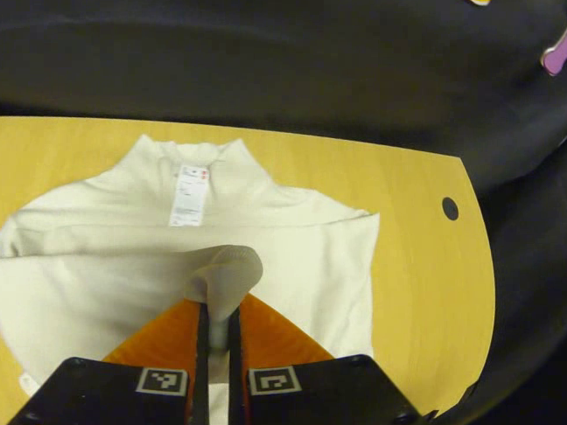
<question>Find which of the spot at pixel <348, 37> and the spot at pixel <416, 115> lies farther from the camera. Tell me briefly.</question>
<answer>Looks like the spot at pixel <416, 115>.</answer>
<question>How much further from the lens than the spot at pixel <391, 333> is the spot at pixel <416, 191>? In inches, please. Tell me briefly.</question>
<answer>Estimated 5.5 inches.</answer>
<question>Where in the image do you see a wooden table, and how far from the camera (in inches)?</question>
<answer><418, 295>, 14.4 inches</answer>
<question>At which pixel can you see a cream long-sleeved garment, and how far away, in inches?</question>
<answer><86, 268>, 7.5 inches</answer>
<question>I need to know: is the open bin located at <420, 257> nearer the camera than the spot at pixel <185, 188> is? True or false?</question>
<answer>I'd need a view that shows the open bin, and this one doesn't.</answer>
